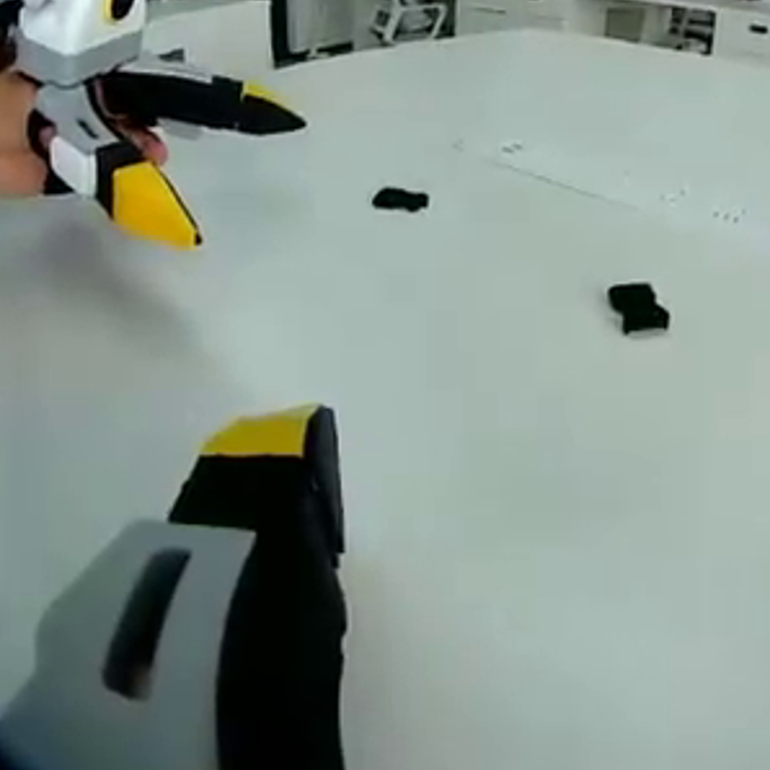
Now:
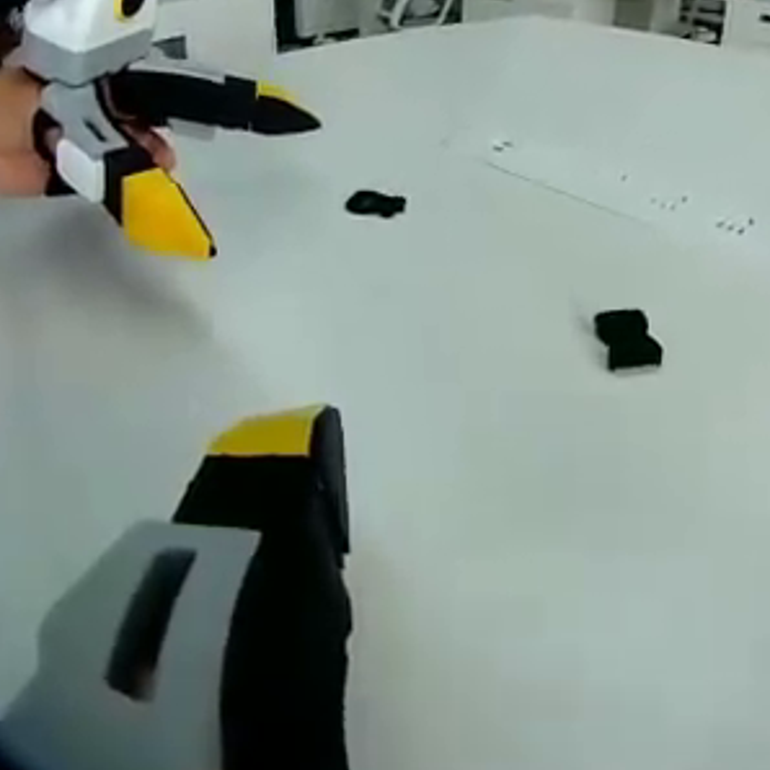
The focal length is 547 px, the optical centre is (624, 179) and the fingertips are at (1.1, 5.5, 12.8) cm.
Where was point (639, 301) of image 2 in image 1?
[646, 277]
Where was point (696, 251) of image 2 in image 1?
[697, 236]
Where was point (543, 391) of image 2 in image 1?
[547, 380]
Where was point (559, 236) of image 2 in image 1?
[570, 225]
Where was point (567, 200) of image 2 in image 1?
[575, 195]
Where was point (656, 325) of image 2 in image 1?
[662, 296]
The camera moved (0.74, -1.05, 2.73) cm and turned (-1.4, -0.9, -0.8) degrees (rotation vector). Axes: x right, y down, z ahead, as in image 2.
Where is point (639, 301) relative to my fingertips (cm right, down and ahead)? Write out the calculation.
Match in image 1: (646, 277)
Lens distortion: small
With the camera's turn undone = (646, 277) rotated by (1.4, 0.9, 0.8) degrees = (653, 264)
Shift in y = 264 - 301 = -37 px
Pixels from centre = 264 - 179 = 85 px
Depth = (focal length * move down - pixels from centre * move ahead) / shift = (547 * (-1.05) - 85 * 2.73) / (-37) = (-574.35 - 232.05) / (-37) = -806.4 / (-37) = 21.8 cm
Right of the camera = (x - centre x) * depth / focal length = (639 - 624) * 21.8 / 547 = 0.6 cm
Down from the camera = (y - centre y) * depth / focal length = (301 - 179) * 21.8 / 547 = 4.9 cm
From the fingertips = (right, down, depth) - fingertips = (0.6, 4.9, 21.8) - (1.1, 5.5, 12.8) = (-0.5, -0.6, 9.0) cm
Would the fingertips close on that exact spot? no
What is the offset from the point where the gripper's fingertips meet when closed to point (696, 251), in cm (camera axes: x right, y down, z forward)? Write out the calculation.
Match in image 1: (697, 236)
Lens distortion: small
With the camera's turn undone = (697, 236) rotated by (1.4, 0.9, 0.8) degrees = (705, 224)
Shift in y = 224 - 251 = -27 px
Pixels from centre = 224 - 179 = 45 px
Depth = (focal length * move down - pixels from centre * move ahead) / shift = (547 * (-1.05) - 45 * 2.73) / (-27) = (-574.35 - 122.85) / (-27) = -697.2 / (-27) = 25.8 cm
Right of the camera = (x - centre x) * depth / focal length = (696 - 624) * 25.8 / 547 = 3.4 cm
Down from the camera = (y - centre y) * depth / focal length = (251 - 179) * 25.8 / 547 = 3.4 cm
From the fingertips = (right, down, depth) - fingertips = (3.4, 3.4, 25.8) - (1.1, 5.5, 12.8) = (2.3, -2.1, 13.0) cm
Would the fingertips close on that exact spot? no
